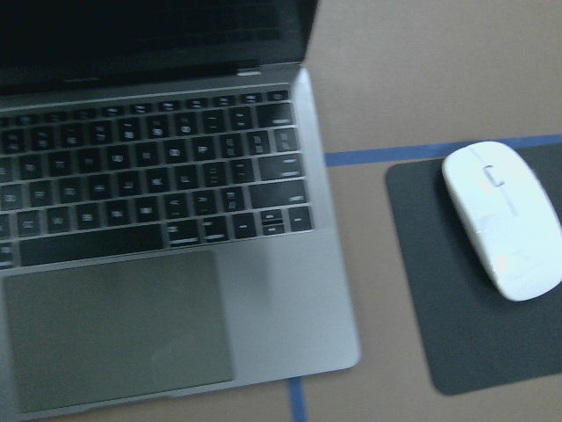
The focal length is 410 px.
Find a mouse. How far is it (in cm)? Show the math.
Position in the image: (504, 208)
Opposite edges: (475, 143), (543, 293)
Span in pixels = √((543 − 475)² + (293 − 143)²) = 165 px
True span ≈ 11.0 cm
Depth = focal length × true span ÷ span in pixels = 410 × 11.0 ÷ 165 = 27.3 cm
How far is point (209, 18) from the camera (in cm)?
23.1
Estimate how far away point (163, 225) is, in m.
0.270
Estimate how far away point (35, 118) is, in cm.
27.2
